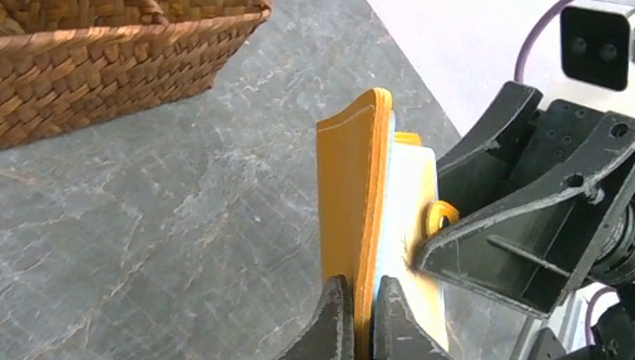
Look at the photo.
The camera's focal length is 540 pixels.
(1) camera-to-pixel (147, 55) minus camera-to-pixel (80, 343)? (in metres)
Solution: 0.043 m
(2) Give me the depth of pixel (213, 193). (in metres)
Solution: 0.348 m
(3) What's the camera depth reading for pixel (144, 314)? (in metres)
Solution: 0.267 m
(4) Ranking pixel (113, 316) and pixel (481, 333) by distance from the camera, which comes out farther?
Solution: pixel (481, 333)
(5) In this picture, how far from the camera is pixel (183, 335)? (in metres)
Solution: 0.274 m
(6) Estimate the distance that separates pixel (113, 316) and pixel (144, 314). (in metres)
Solution: 0.016 m
